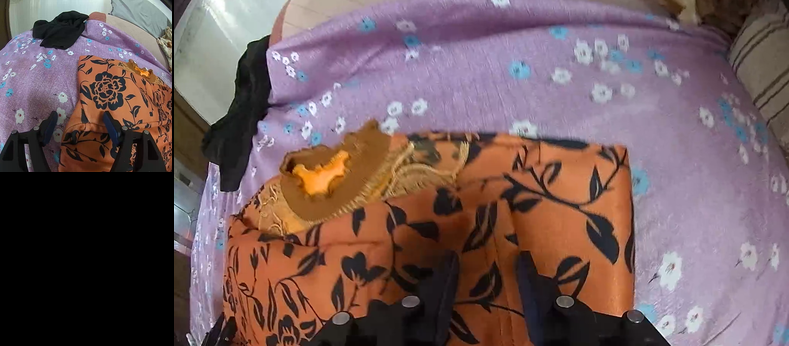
distance from the black garment near (60, 30) to the point at (123, 91) is roughly 0.320 m
The point at (105, 65) appears at a camera distance of 0.176 m.
The Euclidean distance from the point at (66, 29) to the purple floral bedsheet near (27, 79) measures 0.273 m.
The point at (113, 69) and the point at (129, 122) are 0.111 m apart.
The real-world distance between the point at (61, 61) and the point at (72, 158) is approximately 0.208 m.
In this image, the depth of the point at (66, 29) is roughly 0.280 m.
